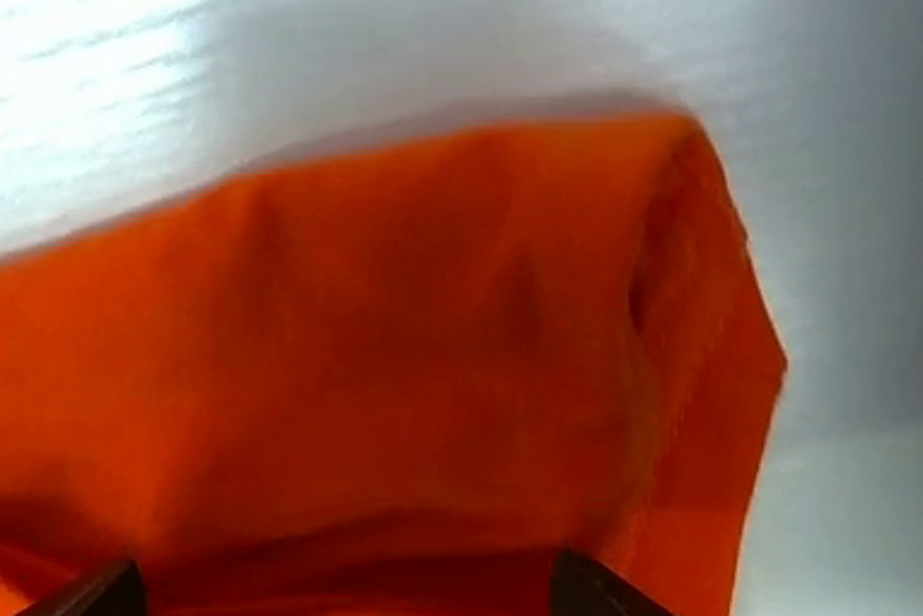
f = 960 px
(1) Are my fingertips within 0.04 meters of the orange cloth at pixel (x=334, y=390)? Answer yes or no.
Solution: Yes
